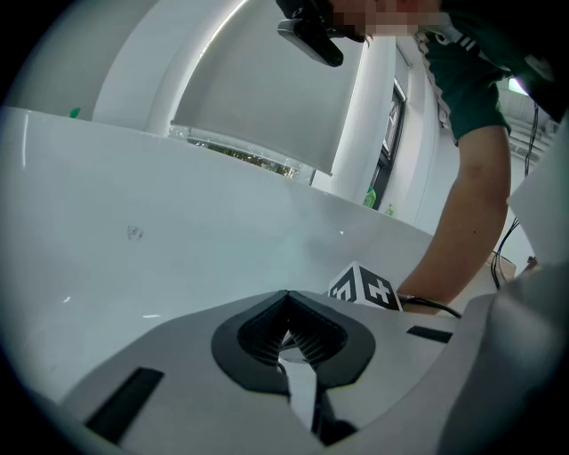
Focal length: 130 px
3D distance between the point at (276, 138) and the point at (212, 141): 26.7 centimeters.
viewer distance to the point at (362, 172): 56.3 centimeters.
depth reading for the point at (276, 138): 49.8 centimeters.
